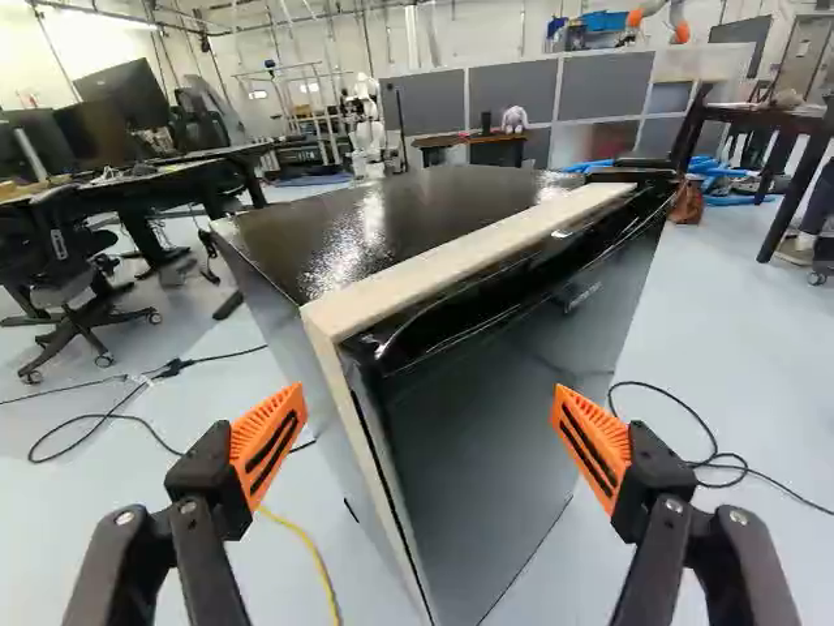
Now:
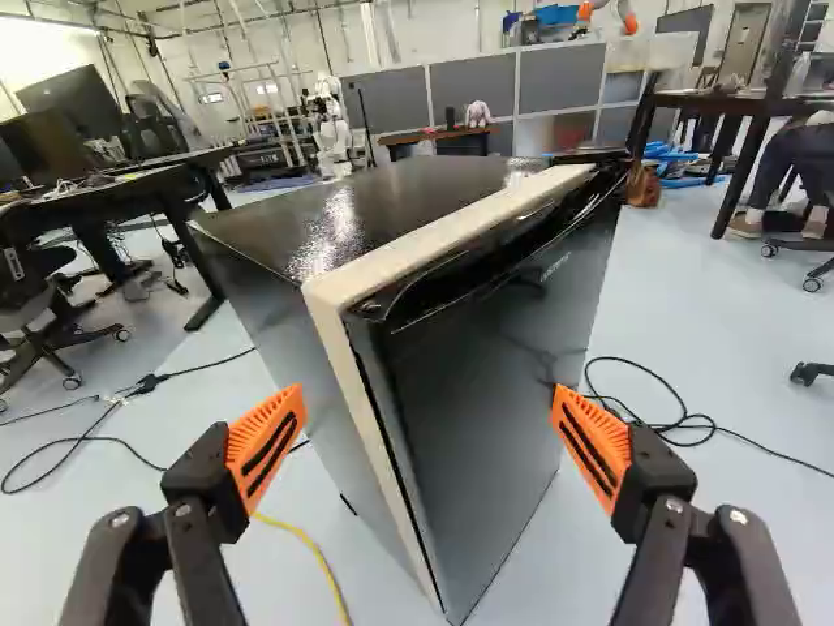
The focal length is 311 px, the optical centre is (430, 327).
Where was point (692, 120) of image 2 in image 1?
[743, 135]
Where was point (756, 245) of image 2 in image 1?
[805, 273]
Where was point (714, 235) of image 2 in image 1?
[761, 259]
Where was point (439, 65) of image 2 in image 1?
[479, 69]
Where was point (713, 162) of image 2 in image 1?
[763, 180]
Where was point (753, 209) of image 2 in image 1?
[805, 234]
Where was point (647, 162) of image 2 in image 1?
[691, 176]
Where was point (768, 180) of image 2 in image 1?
[823, 204]
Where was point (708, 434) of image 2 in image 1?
[738, 477]
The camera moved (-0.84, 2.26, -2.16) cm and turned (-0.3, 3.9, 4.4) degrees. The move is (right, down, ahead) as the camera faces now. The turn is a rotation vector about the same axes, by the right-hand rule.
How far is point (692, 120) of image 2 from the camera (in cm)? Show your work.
In image 1: (743, 135)
Lens distortion: too large to triangulate
Estimated depth ~ 371.9 cm
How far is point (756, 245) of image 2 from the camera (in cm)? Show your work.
In image 1: (805, 273)
Lens distortion: too large to triangulate
Estimated depth ~ 183.0 cm
